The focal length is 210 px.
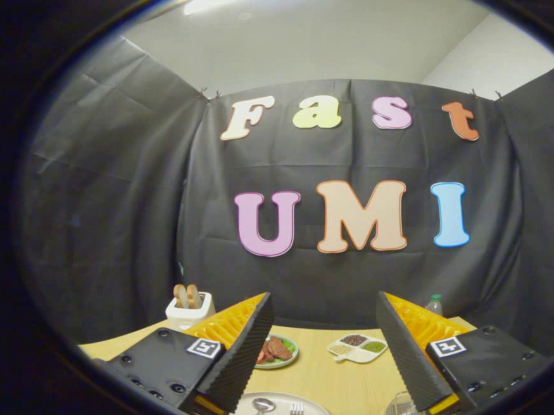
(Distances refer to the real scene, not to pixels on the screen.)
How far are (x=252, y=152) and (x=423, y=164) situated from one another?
799 millimetres

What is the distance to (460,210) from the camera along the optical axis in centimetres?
61.2

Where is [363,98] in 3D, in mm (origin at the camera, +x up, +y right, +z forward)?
(669, 402, 877)

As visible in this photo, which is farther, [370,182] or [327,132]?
[327,132]

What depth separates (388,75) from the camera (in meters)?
1.395

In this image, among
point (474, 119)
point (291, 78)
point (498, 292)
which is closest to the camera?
point (498, 292)

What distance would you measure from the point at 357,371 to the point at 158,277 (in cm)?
97.9

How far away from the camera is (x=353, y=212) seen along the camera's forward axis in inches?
30.91

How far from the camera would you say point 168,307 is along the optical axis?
50.3cm

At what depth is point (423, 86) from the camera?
2.515 feet

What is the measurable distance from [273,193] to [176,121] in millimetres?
796

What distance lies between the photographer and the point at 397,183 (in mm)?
745

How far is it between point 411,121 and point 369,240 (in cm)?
69.4

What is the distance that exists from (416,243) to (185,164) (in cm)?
123.5

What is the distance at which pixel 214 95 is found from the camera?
4.318ft

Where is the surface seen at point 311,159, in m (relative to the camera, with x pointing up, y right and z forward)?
(0.247, 0.143, 0.889)

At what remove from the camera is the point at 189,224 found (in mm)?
996

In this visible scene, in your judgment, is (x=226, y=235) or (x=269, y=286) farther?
(x=226, y=235)

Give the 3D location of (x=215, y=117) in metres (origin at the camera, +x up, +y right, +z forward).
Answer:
(0.609, -0.403, 1.113)

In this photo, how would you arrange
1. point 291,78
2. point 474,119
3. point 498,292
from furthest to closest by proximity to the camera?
point 291,78
point 474,119
point 498,292

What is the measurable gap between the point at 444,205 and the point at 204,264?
3.745 ft

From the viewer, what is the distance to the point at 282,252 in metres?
0.846

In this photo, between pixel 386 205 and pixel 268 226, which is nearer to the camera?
pixel 386 205
